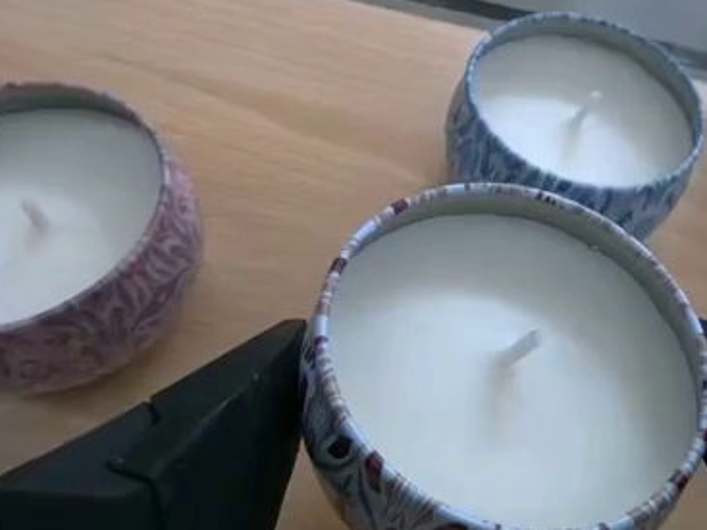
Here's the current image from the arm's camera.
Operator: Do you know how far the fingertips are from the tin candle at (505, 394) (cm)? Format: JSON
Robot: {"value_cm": 2.1}
